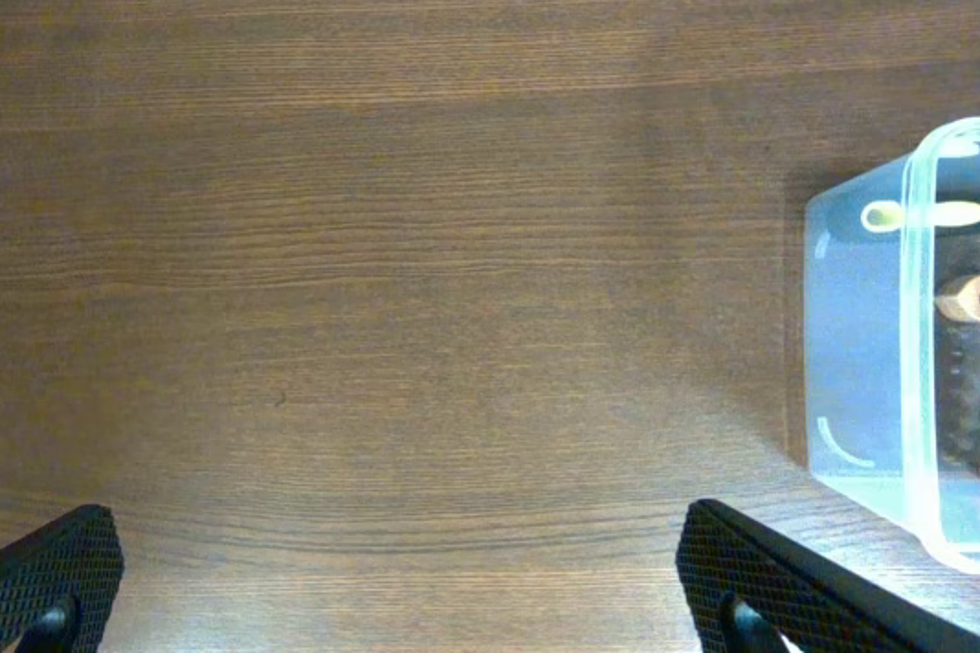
Report the distance the container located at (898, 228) lies ahead of the fingertips along the gripper's heading. Use a full sentence.
The fingertips would draw level with the container after a forward move of 17.0 cm.
In which direction and by how much should the end effector translate sideways to align with the container? Use a full sentence.
The side-to-side move that centers the gripper on the container is 20.8 cm right.
